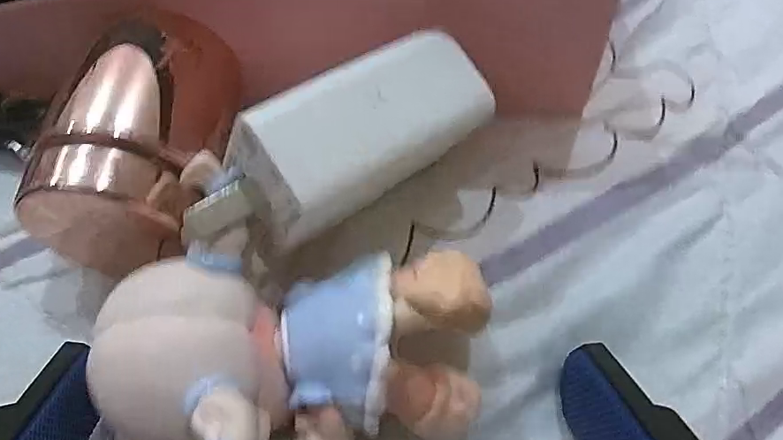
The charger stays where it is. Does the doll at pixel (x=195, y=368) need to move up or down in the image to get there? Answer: up
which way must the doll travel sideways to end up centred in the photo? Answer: right
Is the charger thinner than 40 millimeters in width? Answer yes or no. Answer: yes
